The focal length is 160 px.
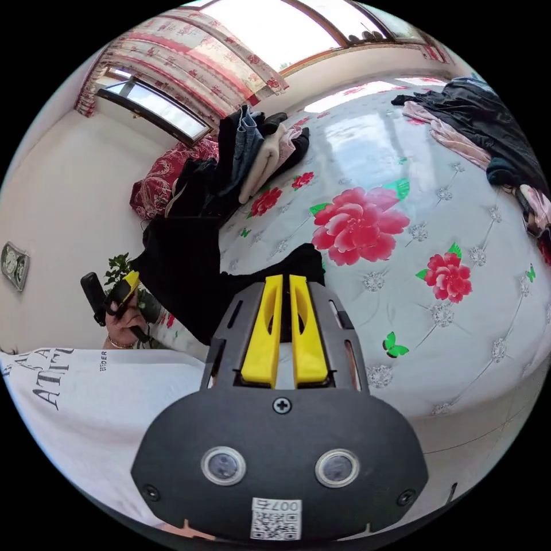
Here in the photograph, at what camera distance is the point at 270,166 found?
0.496 m

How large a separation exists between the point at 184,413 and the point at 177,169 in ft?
5.364

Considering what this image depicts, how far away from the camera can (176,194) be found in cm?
56.0

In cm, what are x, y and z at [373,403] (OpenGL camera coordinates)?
(3.4, -4.3, -4.1)

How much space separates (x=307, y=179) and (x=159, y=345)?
1231mm

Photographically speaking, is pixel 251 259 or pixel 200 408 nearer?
pixel 200 408

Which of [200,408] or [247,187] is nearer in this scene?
[200,408]

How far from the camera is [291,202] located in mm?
451

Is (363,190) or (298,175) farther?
(298,175)

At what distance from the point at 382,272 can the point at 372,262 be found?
1.04 inches

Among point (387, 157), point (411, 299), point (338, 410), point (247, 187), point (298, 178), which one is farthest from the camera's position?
point (247, 187)

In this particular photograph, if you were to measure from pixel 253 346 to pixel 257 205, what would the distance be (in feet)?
2.013

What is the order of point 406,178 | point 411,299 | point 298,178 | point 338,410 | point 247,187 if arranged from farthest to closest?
point 247,187, point 298,178, point 406,178, point 411,299, point 338,410

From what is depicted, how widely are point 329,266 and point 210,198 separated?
0.637 metres

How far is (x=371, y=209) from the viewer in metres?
0.275

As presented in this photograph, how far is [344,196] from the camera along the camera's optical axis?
1.084 ft

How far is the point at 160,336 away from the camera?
0.813 metres

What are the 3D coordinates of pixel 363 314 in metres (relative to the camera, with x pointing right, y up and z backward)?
(0.134, -0.051, -0.227)

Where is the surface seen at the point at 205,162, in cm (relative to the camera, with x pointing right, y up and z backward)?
(-33.3, 55.7, -58.8)

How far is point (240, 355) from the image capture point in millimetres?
66

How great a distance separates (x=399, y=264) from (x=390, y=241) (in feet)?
0.157

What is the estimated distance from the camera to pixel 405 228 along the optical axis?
21.8cm

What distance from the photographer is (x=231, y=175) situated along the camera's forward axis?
0.555 metres
